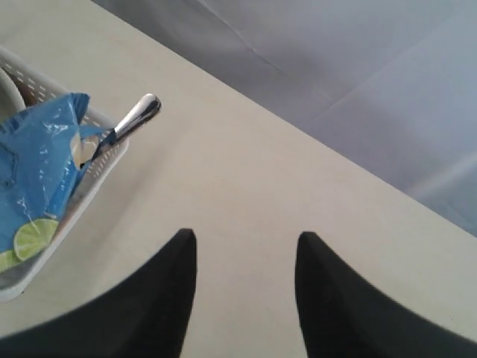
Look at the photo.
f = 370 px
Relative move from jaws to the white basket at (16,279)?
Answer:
left: 13.3 cm, down: 6.9 cm, forward: 8.5 cm
